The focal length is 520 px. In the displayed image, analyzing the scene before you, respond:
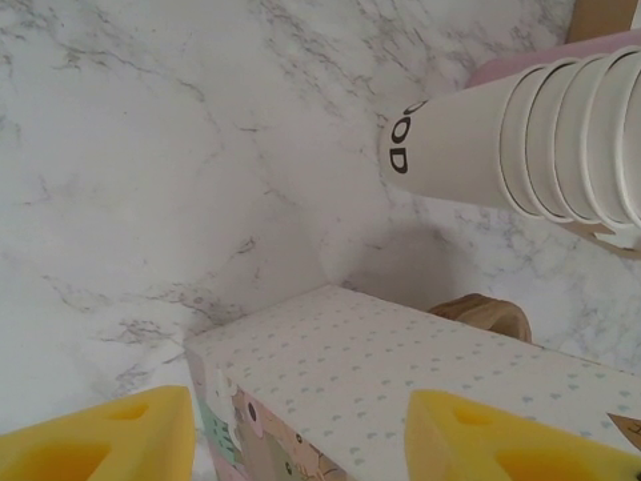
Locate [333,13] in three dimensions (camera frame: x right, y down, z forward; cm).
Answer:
(0.9, -14.8, 34.4)

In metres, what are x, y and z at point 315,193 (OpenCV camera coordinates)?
(-0.004, -0.031, 0.349)

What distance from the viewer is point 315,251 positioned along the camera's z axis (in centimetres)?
35.3

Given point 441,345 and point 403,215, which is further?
point 403,215

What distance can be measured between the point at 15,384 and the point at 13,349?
1.8 centimetres

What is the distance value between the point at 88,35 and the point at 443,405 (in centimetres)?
25.9

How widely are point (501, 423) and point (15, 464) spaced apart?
67 mm

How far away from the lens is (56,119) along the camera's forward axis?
25.4 centimetres

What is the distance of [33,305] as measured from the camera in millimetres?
256

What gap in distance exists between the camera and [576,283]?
55.0cm

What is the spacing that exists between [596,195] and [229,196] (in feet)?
0.639

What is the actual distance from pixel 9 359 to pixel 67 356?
0.089 ft

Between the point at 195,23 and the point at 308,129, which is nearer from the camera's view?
the point at 195,23

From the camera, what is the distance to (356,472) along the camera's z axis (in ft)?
0.547

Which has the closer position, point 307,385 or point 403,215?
point 307,385

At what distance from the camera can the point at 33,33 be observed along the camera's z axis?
0.245m

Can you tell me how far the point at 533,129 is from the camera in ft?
0.867

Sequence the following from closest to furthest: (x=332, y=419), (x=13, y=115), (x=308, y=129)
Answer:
(x=332, y=419)
(x=13, y=115)
(x=308, y=129)

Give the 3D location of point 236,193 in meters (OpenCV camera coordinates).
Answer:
(-0.051, -0.028, 0.315)

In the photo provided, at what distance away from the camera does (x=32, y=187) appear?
0.822 ft

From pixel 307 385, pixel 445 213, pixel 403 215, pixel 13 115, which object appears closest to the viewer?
pixel 307 385

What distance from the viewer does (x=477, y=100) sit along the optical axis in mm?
305

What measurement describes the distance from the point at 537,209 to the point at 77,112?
246mm
